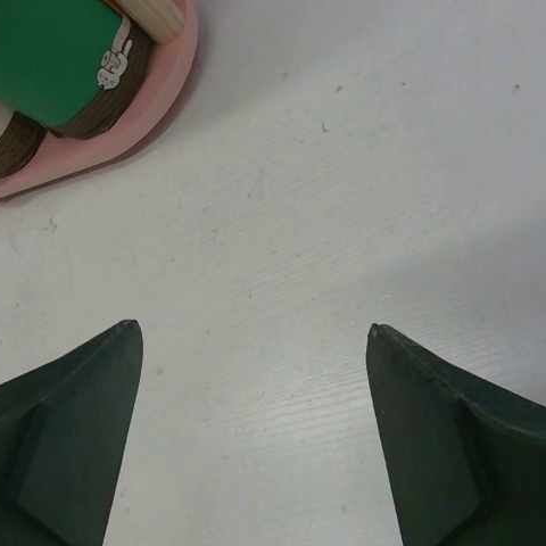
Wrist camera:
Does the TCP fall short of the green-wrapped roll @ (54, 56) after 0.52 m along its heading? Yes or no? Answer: No.
